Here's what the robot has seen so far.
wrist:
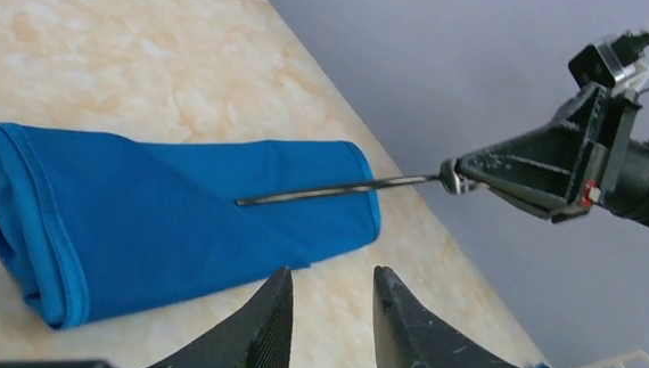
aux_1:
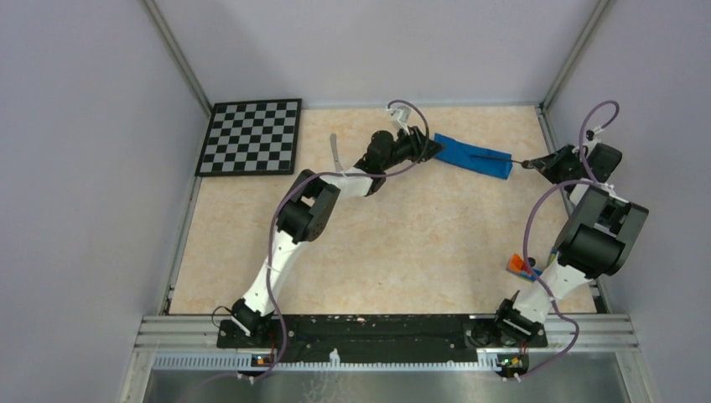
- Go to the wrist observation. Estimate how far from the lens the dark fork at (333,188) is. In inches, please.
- From the lens, the dark fork at (333,188) is about 13.2 inches away.
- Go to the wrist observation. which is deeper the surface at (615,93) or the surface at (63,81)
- Looking at the surface at (615,93) and the surface at (63,81), the one further back is the surface at (615,93).
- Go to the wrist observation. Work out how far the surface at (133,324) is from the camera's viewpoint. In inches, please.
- The surface at (133,324) has a depth from the camera of 8.6 inches.
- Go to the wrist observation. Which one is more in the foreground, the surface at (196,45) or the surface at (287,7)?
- Of the surface at (196,45) and the surface at (287,7), the camera is closer to the surface at (196,45).
